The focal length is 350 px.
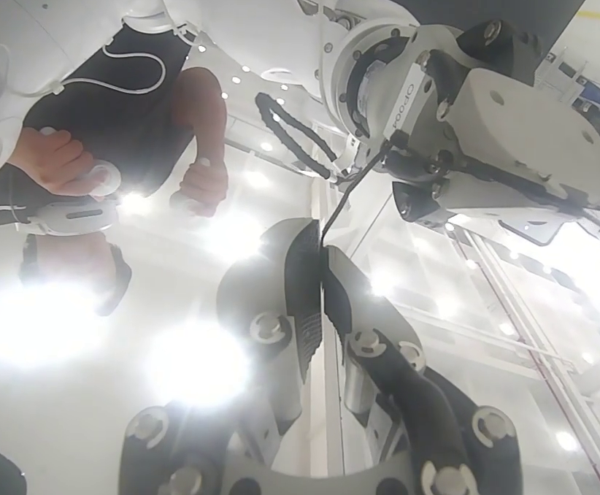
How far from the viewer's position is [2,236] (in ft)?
10.00

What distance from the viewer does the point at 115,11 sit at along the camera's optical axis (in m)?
0.37

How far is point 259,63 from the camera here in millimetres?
316

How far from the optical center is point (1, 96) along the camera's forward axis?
0.33 metres

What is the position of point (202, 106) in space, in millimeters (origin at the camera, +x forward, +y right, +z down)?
(923, -252, -366)

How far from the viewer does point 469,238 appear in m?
6.10

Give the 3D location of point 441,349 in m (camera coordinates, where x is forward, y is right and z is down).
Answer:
(3.923, 1.649, 1.183)

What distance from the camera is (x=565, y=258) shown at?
632.9cm

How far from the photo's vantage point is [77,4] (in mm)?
343

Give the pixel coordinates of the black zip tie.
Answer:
[347,193]

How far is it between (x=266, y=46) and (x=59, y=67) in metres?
0.22

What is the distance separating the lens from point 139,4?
1.212 ft
